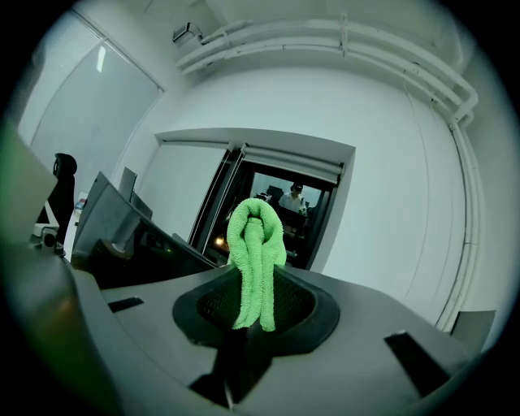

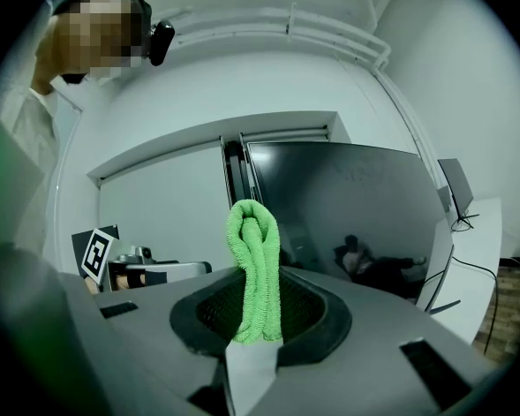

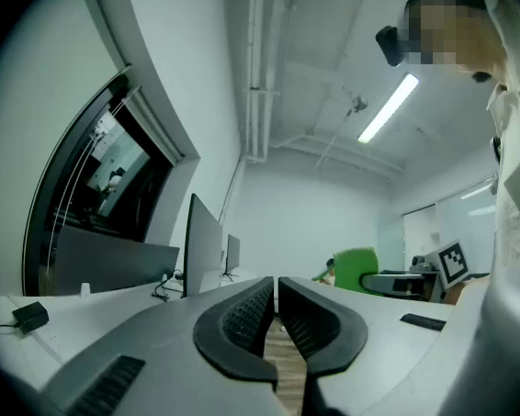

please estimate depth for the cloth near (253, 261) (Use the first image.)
0.093 meters
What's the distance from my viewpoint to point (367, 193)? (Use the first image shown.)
0.442 meters
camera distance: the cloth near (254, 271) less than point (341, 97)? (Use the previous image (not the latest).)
yes
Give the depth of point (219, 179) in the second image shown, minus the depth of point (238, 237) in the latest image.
-1.551 meters
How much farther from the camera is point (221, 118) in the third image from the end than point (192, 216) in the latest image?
0.530 meters
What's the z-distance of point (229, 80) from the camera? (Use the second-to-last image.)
0.781 meters
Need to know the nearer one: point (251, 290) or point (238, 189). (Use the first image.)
point (251, 290)
